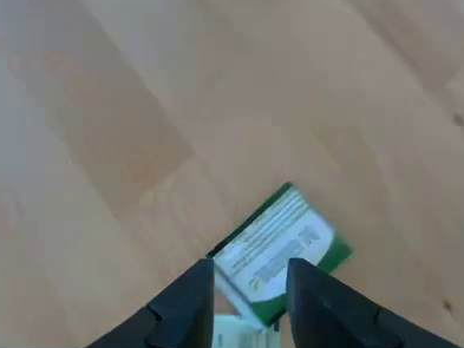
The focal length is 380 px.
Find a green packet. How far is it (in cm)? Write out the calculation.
Position in the image: (283, 234)
Endpoints: (228, 298), (321, 216)
Apparent size = √((321 − 228)² + (298 − 216)²) = 124 px
Physical size ≈ 5.2 cm
Distance = focal length × physical size ÷ apparent size = 380 × 5.2 ÷ 124 = 15.9 cm
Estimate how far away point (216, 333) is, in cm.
16.2
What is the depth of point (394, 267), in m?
0.153
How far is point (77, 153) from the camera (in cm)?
18.4
